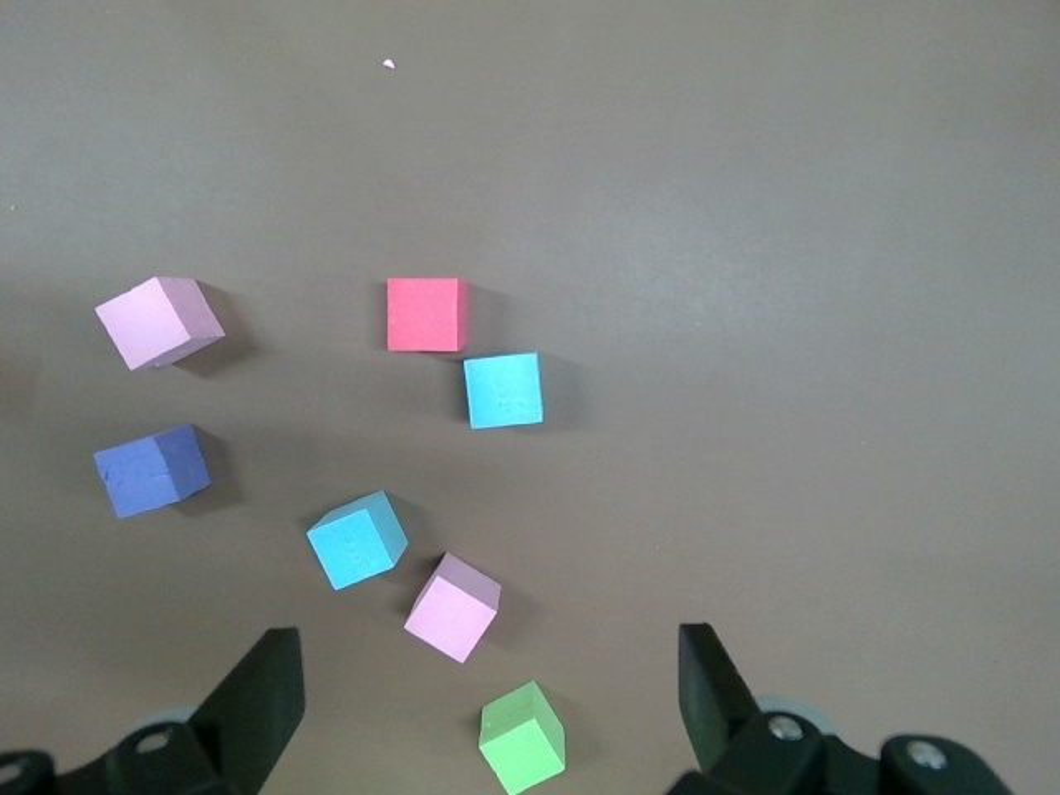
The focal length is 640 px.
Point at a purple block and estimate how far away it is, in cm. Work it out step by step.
Location: (457, 603)
Opposite edges: (433, 644), (478, 571)
Span in the image = sqrt((478 - 433)^2 + (644 - 571)^2) = 86 px
Physical span: about 7.6 cm
Distance = focal length * physical span / span in the image = 640 * 7.6 / 86 = 56.6 cm
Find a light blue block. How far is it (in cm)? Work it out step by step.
Location: (505, 398)
Opposite edges: (468, 394), (541, 387)
Span in the image = sqrt((541 - 468)^2 + (394 - 387)^2) = 73 px
Physical span: about 6.1 cm
Distance = focal length * physical span / span in the image = 640 * 6.1 / 73 = 53.5 cm
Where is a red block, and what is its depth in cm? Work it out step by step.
Location: (424, 307)
Opposite edges: (388, 315), (466, 315)
Span in the image = 466 - 388 = 78 px
Physical span: about 6.5 cm
Distance = focal length * physical span / span in the image = 640 * 6.5 / 78 = 53.3 cm
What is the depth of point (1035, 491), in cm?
59.3
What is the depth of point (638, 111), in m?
0.56
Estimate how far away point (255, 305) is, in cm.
59.3
